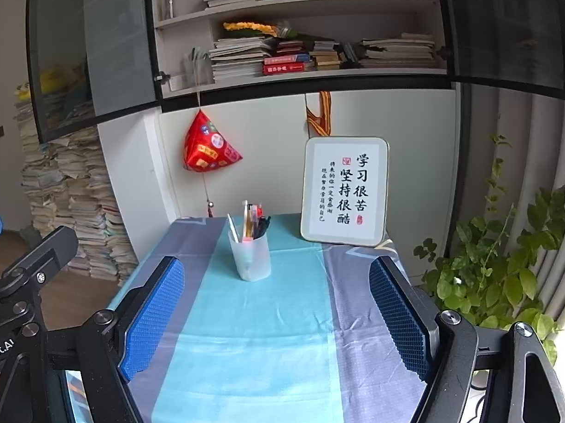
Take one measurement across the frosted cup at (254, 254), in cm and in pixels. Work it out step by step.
Physical size ≈ 6.8 cm
Opposite edges: (234, 257), (269, 253)
Size in pixels = √((269 − 234)² + (257 − 253)²) = 35 px
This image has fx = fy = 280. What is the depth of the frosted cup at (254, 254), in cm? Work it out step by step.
Depth = focal length × physical size ÷ size in pixels = 280 × 6.8 ÷ 35 = 54.4 cm
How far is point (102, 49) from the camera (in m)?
0.64
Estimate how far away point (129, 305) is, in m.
0.08
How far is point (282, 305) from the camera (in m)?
0.46
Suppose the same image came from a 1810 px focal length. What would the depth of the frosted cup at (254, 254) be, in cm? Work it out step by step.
Depth = focal length × physical size ÷ size in pixels = 1810 × 6.8 ÷ 35 = 351.7 cm
